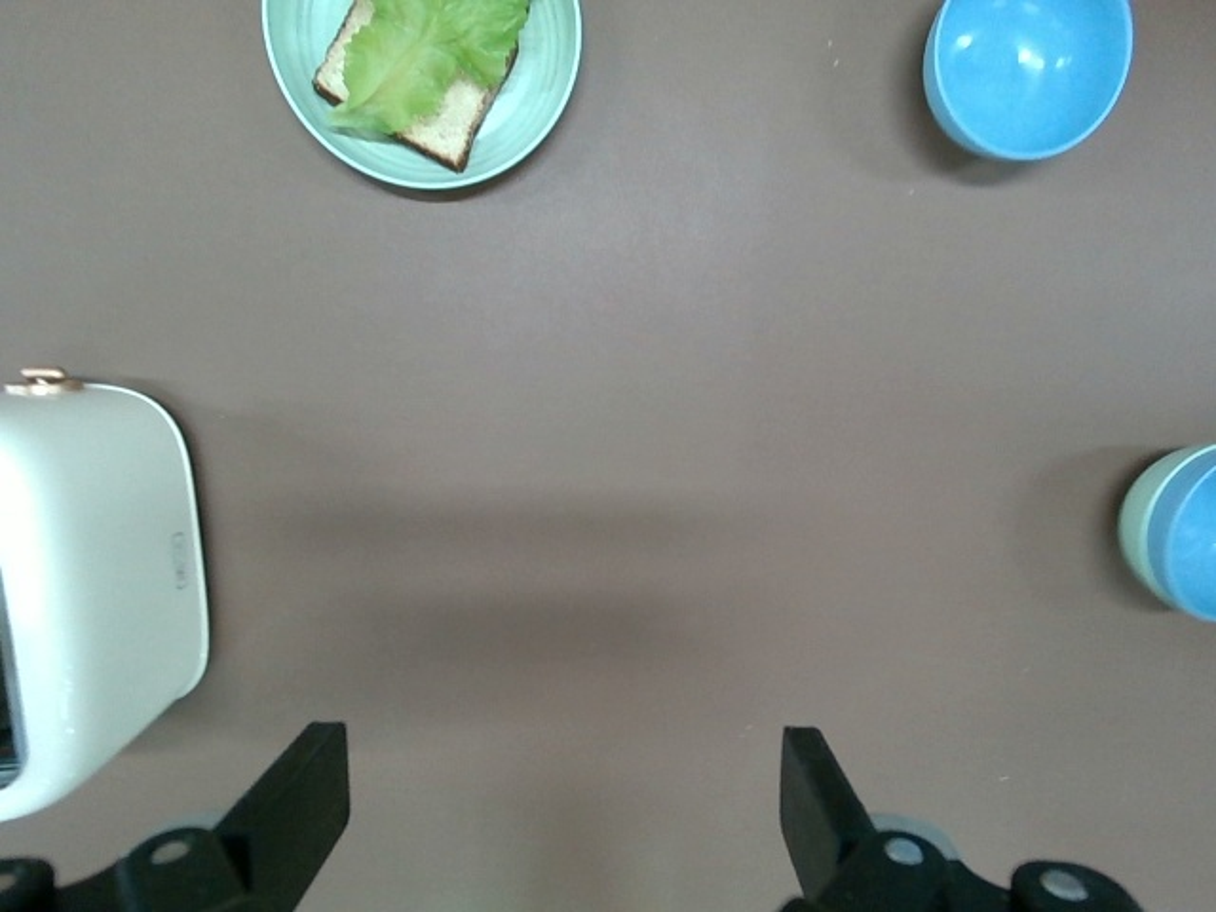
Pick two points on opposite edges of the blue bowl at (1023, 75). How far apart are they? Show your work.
True size ≈ 13.4 cm
Edge pixels: (924, 80), (1125, 80)
Size in the image = 1125 - 924 = 201 px
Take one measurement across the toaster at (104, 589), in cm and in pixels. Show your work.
True size ≈ 23.7 cm
Edge pixels: (104, 384), (104, 764)
Size in the image = 764 - 384 = 380 px
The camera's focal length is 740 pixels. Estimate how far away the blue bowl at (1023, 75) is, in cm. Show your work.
Distance = focal length · true size / size in the image = 740 · 13.4 / 201 = 49.3 cm
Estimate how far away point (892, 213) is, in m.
0.53
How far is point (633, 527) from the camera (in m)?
0.55
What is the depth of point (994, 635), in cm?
59.8
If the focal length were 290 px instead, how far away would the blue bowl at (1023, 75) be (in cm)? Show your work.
Distance = focal length · true size / size in the image = 290 · 13.4 / 201 = 19.3 cm
